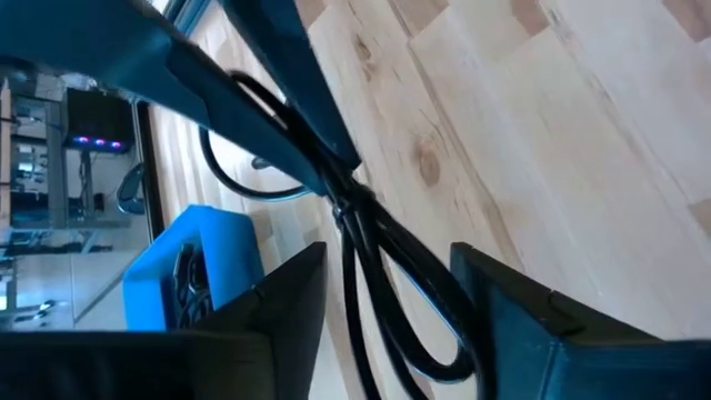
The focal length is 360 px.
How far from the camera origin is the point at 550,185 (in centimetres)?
21.3

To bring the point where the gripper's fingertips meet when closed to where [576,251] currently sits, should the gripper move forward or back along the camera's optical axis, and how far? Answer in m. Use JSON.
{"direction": "forward", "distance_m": 0.093}

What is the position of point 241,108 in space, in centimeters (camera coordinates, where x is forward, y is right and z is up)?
(8.1, -2.6, 2.2)

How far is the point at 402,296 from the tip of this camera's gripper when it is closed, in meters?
0.180

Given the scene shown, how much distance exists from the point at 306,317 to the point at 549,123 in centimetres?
19.9

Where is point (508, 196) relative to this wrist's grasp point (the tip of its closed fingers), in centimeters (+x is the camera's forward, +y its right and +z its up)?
(12.0, 8.6, 2.4)

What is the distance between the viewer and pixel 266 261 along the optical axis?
1.317 feet

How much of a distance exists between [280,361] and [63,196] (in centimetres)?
381.3

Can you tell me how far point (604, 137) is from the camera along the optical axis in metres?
0.195

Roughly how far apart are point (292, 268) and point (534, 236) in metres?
0.181

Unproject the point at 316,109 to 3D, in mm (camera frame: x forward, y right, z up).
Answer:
(88, -10, 23)

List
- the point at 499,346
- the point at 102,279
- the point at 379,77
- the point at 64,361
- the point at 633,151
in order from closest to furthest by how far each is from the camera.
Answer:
the point at 64,361, the point at 499,346, the point at 633,151, the point at 379,77, the point at 102,279

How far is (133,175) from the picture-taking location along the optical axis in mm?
629

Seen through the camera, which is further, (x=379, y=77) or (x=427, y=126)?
(x=379, y=77)

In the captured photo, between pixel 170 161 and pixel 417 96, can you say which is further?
pixel 170 161

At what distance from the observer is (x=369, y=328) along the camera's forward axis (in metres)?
0.299

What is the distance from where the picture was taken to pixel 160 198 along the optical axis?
61.1cm

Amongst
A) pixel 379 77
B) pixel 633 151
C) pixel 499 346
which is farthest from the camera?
pixel 379 77

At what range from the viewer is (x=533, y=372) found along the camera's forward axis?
2.54 inches

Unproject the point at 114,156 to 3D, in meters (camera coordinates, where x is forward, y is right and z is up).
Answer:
(3.486, -2.378, 0.461)

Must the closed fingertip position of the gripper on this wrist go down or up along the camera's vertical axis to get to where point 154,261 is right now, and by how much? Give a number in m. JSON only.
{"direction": "down", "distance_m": 0.060}

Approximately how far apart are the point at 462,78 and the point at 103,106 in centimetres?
385.6

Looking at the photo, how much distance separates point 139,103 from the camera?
664 millimetres

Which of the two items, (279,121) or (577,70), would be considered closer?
(279,121)

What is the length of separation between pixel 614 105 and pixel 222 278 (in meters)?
0.344

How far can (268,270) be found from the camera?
39.8 cm

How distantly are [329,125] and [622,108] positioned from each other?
18.2 cm
